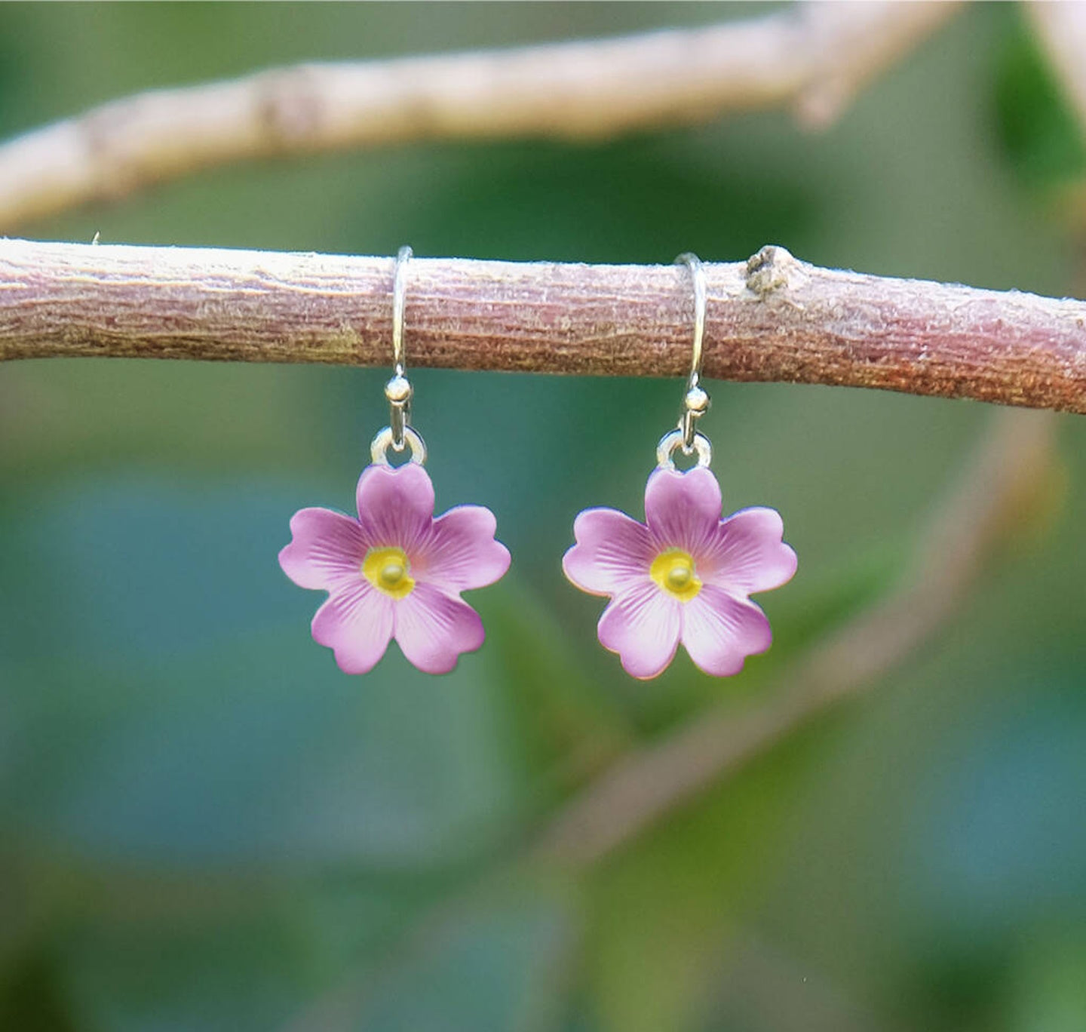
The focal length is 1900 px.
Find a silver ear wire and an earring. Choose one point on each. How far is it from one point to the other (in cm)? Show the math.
Silver ear wire: pixel (693, 384), depth ≈ 12.3 cm
Earring: pixel (682, 554), depth ≈ 12.3 cm
Gap in the image plane ≈ 1.1 cm
Depth gap = 12.3 - 12.3 = 0.0 cm
Straight-line distance = √(gap in the image plane² + depth gap²) = √(1.1² + 0.0²) = 1.1 cm
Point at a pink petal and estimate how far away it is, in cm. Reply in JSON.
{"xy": [748, 553], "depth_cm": 12.1}
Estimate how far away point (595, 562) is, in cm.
12.1
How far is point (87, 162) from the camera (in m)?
0.166
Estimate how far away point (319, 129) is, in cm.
17.5
